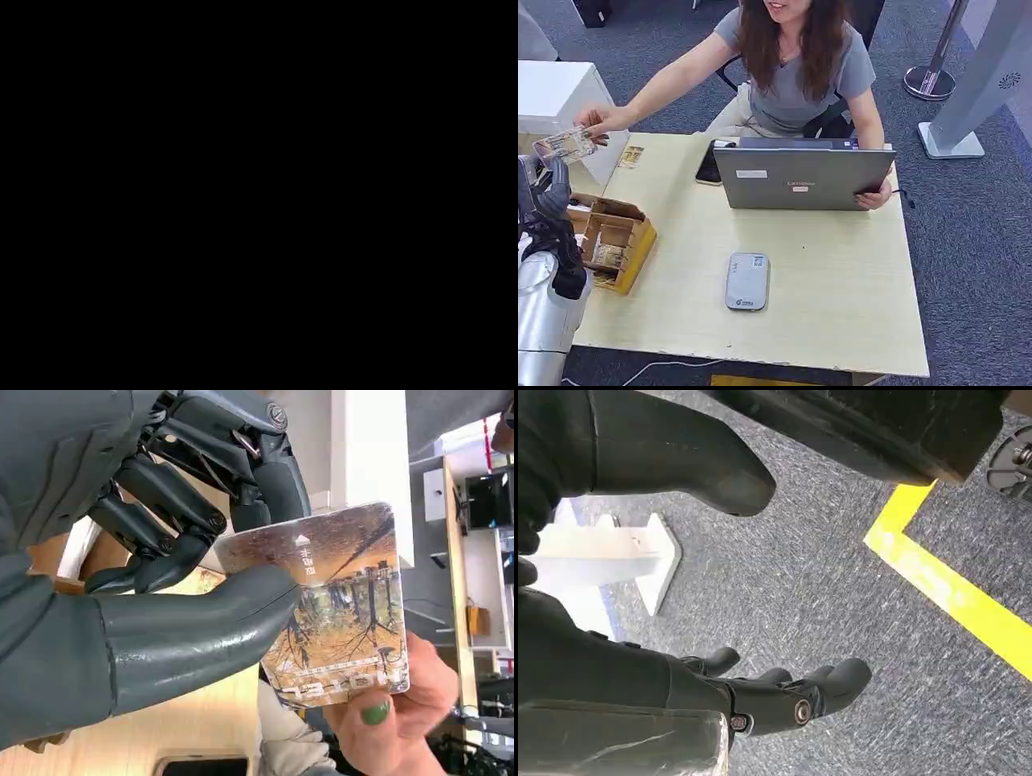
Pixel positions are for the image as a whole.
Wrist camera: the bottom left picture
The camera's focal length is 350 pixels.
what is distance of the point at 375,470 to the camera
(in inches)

Roughly 14.0 in from the viewpoint.

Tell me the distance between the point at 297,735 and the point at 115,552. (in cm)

Close to 70.6 cm.

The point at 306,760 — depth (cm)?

76.9 cm from the camera.

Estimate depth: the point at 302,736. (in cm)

That's 81.9 cm.

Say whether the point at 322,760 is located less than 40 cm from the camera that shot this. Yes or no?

No.

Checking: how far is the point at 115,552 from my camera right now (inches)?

It's 10.1 in away.

